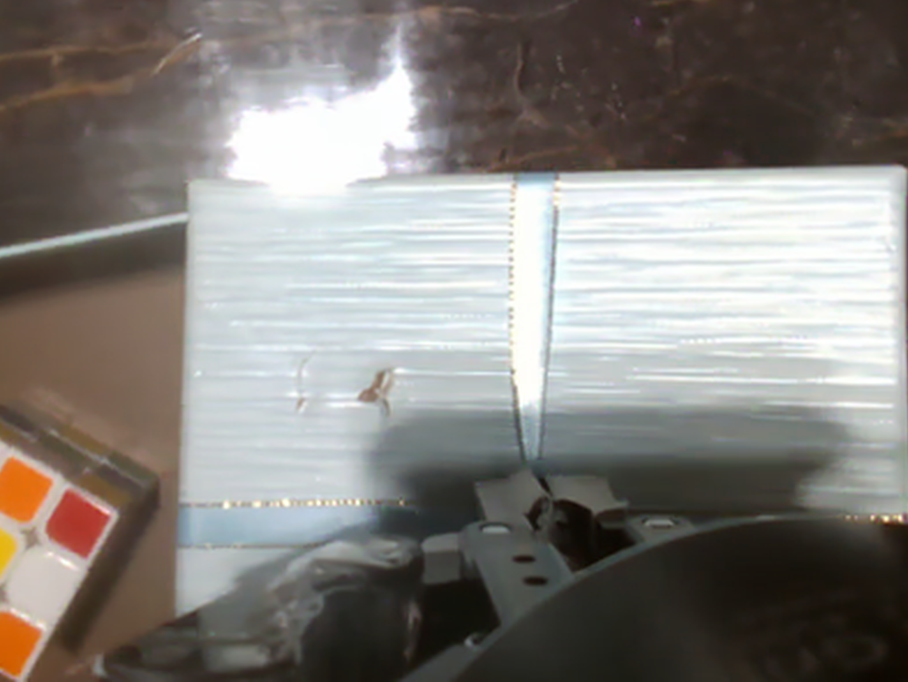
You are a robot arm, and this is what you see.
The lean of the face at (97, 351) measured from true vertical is 89°.
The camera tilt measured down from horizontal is 84°.
